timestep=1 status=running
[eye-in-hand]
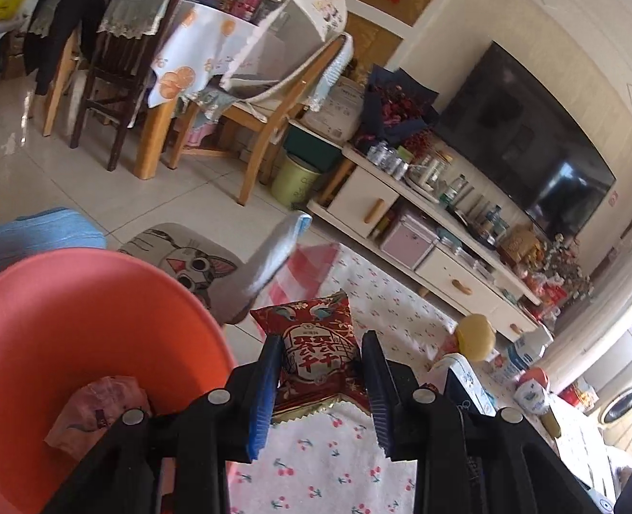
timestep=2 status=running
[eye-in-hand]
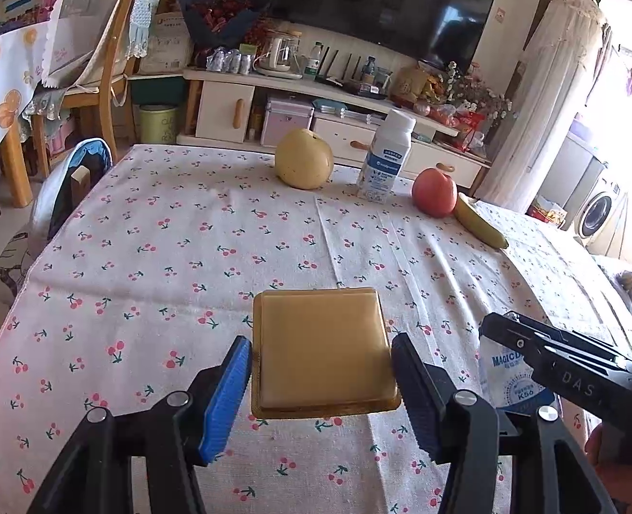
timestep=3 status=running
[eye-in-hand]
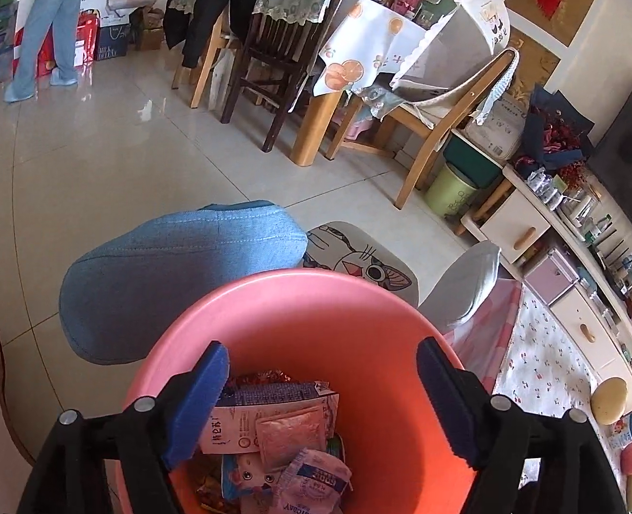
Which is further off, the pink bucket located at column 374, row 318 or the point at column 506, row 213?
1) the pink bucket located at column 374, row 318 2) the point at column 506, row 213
2

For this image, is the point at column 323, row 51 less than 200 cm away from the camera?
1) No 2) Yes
2

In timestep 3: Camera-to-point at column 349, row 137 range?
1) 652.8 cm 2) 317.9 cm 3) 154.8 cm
3

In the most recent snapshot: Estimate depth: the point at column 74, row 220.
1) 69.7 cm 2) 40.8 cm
1

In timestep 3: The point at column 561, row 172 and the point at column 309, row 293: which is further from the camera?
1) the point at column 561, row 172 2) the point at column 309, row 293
1

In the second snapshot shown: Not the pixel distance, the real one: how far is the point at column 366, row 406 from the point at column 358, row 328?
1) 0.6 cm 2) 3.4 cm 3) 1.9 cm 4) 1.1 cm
2

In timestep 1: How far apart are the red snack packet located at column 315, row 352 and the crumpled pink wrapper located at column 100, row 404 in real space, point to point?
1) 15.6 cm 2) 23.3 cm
2

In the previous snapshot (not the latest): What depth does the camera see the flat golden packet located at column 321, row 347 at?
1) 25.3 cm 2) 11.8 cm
2

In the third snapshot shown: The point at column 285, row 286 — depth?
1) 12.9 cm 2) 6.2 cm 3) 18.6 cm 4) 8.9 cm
3

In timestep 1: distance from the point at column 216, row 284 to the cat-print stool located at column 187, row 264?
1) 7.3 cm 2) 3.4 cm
1

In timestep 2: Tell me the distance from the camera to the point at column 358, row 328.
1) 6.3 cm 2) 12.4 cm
2

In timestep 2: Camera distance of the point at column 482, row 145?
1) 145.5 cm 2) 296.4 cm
1

